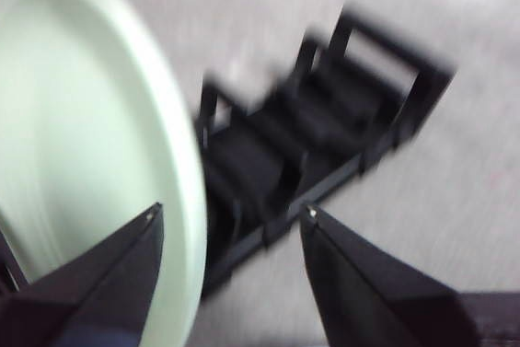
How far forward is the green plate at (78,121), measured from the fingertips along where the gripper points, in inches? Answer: 3.8 inches
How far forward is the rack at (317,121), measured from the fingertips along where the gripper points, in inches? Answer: 9.5 inches
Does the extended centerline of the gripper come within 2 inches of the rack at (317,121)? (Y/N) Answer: N
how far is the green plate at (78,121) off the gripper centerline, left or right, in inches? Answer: left: 3.2 inches
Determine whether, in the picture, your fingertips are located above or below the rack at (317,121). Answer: below
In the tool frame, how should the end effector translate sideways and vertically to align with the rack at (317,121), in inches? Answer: right: 3.0 inches and down: 2.0 inches
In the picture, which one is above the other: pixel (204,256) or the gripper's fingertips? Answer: the gripper's fingertips
